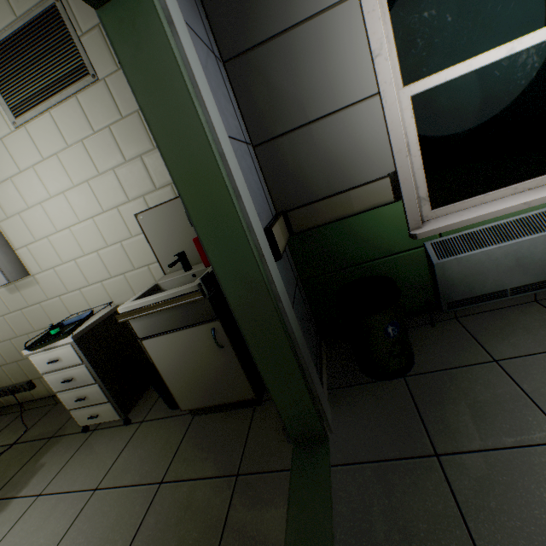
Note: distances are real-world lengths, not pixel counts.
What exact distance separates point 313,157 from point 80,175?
1736 millimetres

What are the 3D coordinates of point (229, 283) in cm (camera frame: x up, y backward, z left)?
(-5, -121, 19)

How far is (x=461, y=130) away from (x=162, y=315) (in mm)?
2193

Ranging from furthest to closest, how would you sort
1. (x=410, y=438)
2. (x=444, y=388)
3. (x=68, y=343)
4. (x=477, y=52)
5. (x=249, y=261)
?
(x=68, y=343)
(x=477, y=52)
(x=444, y=388)
(x=410, y=438)
(x=249, y=261)

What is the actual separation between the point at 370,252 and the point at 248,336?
3.72ft

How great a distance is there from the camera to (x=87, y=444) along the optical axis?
85.3 inches

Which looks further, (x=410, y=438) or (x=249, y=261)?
(x=410, y=438)

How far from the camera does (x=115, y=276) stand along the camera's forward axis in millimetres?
2334

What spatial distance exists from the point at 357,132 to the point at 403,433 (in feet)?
5.62

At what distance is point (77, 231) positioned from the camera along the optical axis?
2.23 metres

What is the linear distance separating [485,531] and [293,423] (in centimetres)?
81

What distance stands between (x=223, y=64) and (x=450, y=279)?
1.98 m

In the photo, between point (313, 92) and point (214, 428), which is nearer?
point (313, 92)

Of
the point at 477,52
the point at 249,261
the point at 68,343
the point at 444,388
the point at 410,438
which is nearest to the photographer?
the point at 249,261

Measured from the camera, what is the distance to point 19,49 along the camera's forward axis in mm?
1797

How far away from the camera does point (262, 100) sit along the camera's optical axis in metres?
1.71

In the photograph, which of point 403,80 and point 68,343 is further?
point 68,343

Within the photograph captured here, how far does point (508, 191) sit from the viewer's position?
1.78 meters

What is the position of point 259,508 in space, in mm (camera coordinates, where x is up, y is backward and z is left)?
(-1108, -1282, 62)

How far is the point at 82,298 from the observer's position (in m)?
2.47

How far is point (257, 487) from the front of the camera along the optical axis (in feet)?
4.52

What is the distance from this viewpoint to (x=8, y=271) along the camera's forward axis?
2.30m

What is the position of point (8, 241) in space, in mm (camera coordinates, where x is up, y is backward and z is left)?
(277, -2361, 2291)
